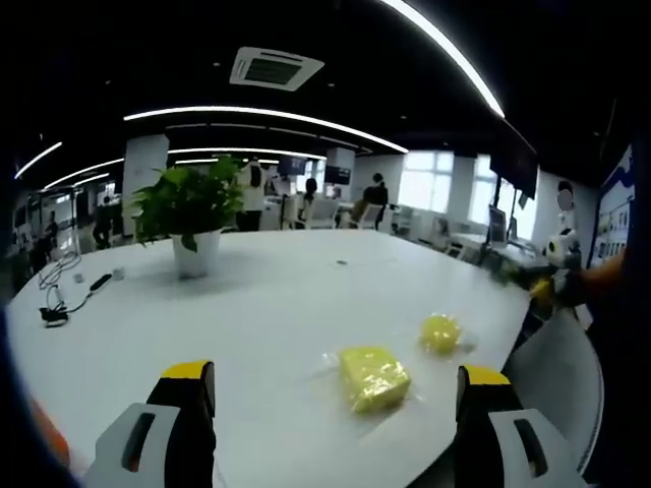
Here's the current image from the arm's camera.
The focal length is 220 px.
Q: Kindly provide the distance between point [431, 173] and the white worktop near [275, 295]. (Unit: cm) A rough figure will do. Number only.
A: 528
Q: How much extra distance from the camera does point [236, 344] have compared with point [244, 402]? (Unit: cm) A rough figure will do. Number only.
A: 10
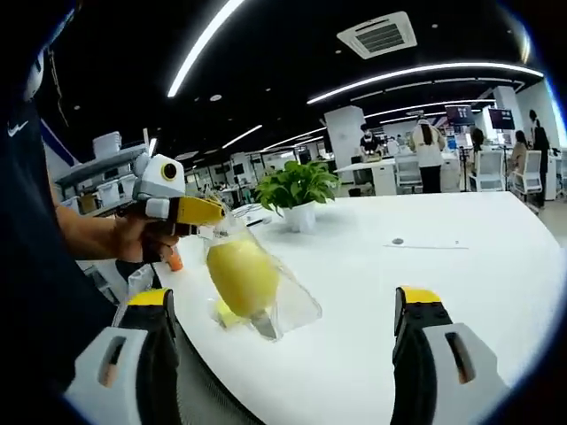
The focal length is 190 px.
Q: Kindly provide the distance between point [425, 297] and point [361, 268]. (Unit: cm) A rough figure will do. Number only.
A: 43
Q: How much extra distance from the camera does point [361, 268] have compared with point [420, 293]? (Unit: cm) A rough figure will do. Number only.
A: 39
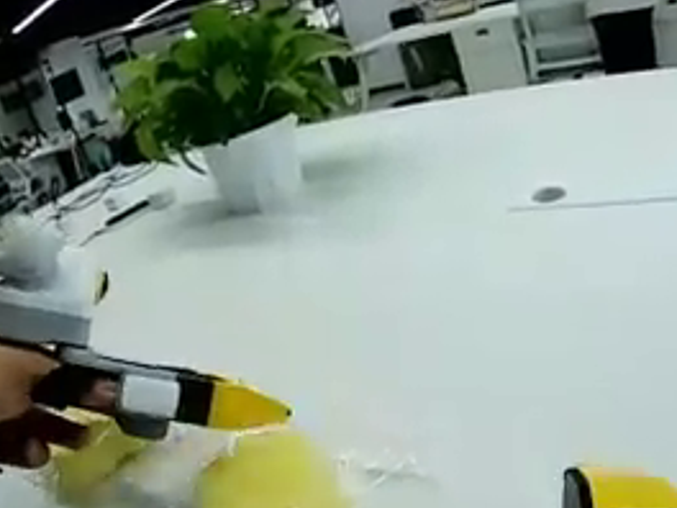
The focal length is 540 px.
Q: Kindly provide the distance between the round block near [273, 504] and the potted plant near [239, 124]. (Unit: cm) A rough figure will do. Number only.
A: 62
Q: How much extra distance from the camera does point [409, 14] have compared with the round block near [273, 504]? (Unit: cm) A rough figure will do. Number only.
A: 453
